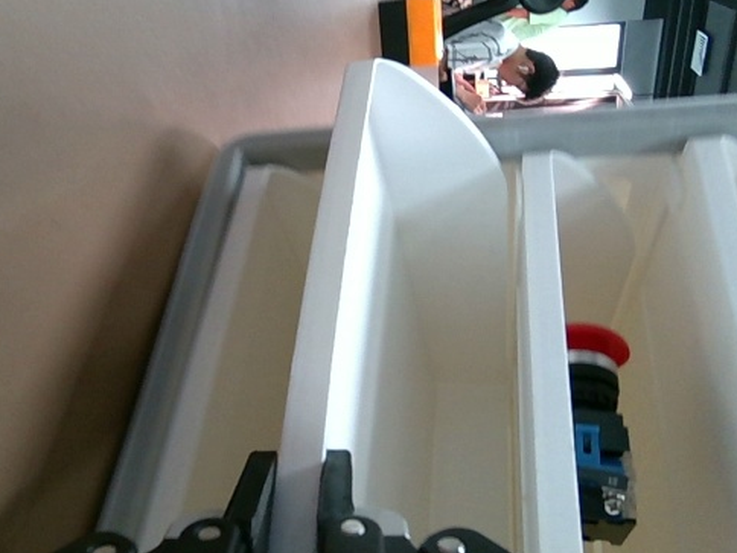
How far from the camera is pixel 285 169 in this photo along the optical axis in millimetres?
284

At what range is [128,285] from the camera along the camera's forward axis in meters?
0.218

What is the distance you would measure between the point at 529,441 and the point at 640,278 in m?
0.133

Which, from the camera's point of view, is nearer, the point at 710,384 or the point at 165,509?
the point at 165,509

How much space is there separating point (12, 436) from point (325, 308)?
0.318ft

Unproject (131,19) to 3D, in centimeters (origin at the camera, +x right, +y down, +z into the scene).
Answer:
(-8.9, -9.7, 21.4)

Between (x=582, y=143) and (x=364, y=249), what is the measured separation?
110 mm

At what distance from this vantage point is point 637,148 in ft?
0.862

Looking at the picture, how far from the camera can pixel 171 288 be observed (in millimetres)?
248

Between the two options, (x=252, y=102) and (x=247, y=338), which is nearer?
(x=247, y=338)

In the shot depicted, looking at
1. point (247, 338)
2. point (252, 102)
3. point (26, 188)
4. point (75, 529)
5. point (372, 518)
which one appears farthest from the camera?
point (252, 102)

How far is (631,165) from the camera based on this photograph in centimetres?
26.8

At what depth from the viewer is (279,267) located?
0.948ft

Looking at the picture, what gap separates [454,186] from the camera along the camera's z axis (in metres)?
0.267

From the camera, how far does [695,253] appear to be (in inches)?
9.57

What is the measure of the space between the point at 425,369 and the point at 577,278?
9.5cm

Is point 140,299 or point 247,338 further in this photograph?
point 247,338

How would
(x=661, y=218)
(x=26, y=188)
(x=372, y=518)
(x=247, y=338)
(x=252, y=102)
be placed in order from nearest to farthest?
(x=372, y=518) → (x=26, y=188) → (x=247, y=338) → (x=661, y=218) → (x=252, y=102)

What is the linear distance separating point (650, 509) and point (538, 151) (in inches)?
6.32

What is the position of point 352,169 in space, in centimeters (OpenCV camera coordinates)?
(-0.5, -3.5, 19.4)

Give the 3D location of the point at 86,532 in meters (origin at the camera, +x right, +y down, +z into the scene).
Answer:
(-0.097, 0.087, 0.197)

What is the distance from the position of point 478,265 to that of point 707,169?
10.4cm

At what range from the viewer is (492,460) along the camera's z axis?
1.097 ft
